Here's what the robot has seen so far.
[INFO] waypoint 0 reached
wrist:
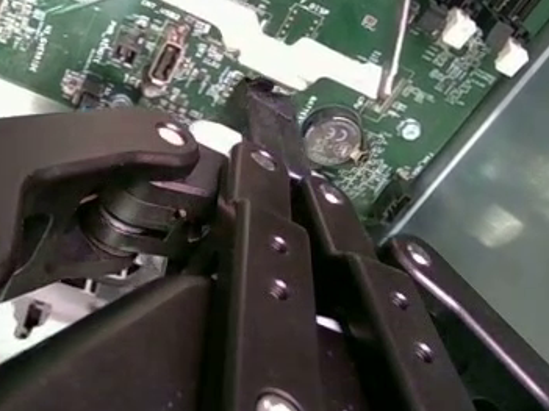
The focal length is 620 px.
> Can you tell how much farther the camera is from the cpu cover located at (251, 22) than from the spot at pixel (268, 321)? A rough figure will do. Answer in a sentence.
The front-to-back separation from the spot at pixel (268, 321) back to the cpu cover located at (251, 22) is 6 cm.
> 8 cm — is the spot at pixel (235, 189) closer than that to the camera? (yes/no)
No
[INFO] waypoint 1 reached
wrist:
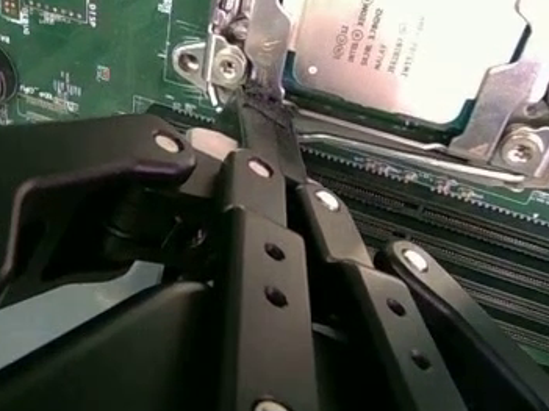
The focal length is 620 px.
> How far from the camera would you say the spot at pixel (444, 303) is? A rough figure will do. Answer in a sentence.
From the viewpoint of this photo, the spot at pixel (444, 303) is 12 cm away.
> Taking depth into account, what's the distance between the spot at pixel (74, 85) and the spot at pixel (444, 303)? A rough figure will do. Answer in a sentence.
Measured point to point, the spot at pixel (74, 85) and the spot at pixel (444, 303) are 12 cm apart.
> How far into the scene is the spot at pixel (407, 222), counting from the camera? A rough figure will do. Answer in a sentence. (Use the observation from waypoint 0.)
The depth of the spot at pixel (407, 222) is 24 cm.
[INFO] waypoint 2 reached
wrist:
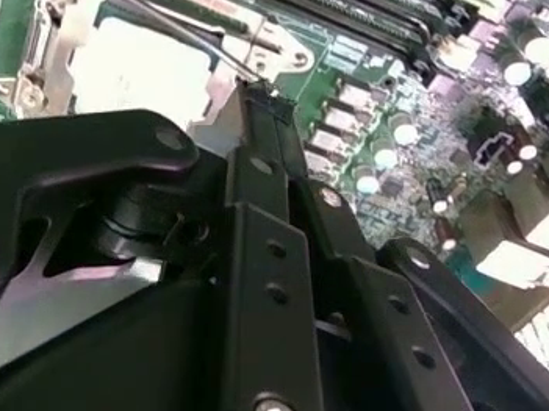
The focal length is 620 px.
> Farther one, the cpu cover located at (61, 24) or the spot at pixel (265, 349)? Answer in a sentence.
Between the cpu cover located at (61, 24) and the spot at pixel (265, 349), the one lying at greater depth is the cpu cover located at (61, 24).
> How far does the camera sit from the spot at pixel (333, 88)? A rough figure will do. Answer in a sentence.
The camera sees the spot at pixel (333, 88) at a depth of 22 cm.
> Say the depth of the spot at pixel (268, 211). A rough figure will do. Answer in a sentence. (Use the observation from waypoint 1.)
The camera depth at the spot at pixel (268, 211) is 11 cm.
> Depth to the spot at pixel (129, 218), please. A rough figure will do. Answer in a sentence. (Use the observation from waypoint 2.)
Seen from the camera, the spot at pixel (129, 218) lies at a depth of 11 cm.
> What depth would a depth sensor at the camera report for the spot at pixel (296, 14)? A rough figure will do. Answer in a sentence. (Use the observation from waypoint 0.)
The distance from the camera to the spot at pixel (296, 14) is 19 cm.
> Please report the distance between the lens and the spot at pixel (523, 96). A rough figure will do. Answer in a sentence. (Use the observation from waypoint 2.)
The distance from the camera to the spot at pixel (523, 96) comes out to 22 cm.
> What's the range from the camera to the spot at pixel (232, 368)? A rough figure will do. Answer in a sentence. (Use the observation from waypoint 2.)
Looking through the camera, the spot at pixel (232, 368) is about 7 cm away.
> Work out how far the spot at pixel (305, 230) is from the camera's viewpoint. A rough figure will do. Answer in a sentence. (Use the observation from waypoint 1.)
The depth of the spot at pixel (305, 230) is 12 cm.
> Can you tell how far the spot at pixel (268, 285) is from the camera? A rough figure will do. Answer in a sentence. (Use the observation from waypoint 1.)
Seen from the camera, the spot at pixel (268, 285) lies at a depth of 9 cm.
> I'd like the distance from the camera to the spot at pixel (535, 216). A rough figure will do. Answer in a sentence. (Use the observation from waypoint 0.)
The spot at pixel (535, 216) appears at a camera distance of 19 cm.
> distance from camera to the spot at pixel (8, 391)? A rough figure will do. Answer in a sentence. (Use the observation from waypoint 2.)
The spot at pixel (8, 391) lies at roughly 6 cm from the camera.
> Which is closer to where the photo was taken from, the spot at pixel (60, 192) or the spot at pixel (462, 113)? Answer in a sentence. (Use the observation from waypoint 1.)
Between the spot at pixel (60, 192) and the spot at pixel (462, 113), the lens is nearest to the spot at pixel (60, 192).
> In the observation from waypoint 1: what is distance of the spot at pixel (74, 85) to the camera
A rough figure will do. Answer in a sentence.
The camera is separated from the spot at pixel (74, 85) by 17 cm.
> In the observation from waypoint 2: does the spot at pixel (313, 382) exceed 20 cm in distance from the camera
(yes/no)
No
